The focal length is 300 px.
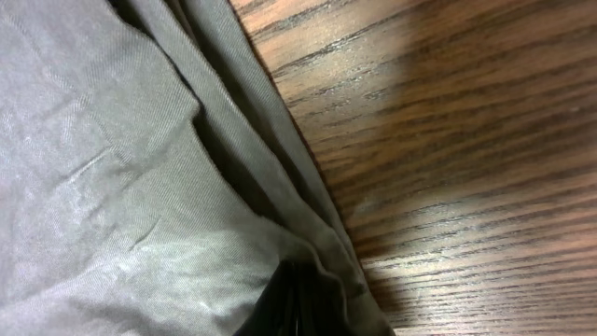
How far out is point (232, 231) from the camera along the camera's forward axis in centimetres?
8.7

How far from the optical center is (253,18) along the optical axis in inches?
2.63

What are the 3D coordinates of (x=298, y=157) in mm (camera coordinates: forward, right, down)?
(78, 1, -2)

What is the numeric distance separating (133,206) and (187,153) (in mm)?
29

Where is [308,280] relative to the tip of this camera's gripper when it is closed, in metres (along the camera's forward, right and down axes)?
(-0.018, 0.003, -0.006)

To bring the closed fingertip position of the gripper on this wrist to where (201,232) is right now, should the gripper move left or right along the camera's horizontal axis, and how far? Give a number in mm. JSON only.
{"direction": "left", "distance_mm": 28}

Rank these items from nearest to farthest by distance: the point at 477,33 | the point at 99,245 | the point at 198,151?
1. the point at 477,33
2. the point at 198,151
3. the point at 99,245

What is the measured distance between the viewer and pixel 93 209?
0.322ft

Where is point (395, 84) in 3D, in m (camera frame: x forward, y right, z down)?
(0.065, 0.021, -0.018)

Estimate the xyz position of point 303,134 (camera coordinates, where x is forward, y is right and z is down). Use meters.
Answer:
(0.076, 0.002, -0.008)

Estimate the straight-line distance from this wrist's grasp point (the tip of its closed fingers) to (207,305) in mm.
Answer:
36

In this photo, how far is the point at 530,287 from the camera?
79mm

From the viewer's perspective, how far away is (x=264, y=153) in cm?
7.7

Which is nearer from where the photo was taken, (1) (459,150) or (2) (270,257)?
(1) (459,150)

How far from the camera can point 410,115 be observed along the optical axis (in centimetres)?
6.7

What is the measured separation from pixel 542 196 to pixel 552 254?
0.017m

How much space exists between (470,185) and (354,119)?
31 millimetres

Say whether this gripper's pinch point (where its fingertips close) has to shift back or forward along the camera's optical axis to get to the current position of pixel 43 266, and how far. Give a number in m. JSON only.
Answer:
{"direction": "forward", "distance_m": 0.024}

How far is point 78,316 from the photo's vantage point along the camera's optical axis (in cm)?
13.1

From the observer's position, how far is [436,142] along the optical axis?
0.068 m

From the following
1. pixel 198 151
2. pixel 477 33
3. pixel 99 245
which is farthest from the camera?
pixel 99 245

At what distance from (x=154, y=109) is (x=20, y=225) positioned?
0.083 m

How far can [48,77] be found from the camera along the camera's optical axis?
0.082 metres

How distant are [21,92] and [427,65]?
0.108m

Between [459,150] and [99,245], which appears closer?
[459,150]

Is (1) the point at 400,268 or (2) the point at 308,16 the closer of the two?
(2) the point at 308,16

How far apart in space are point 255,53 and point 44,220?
0.099 metres
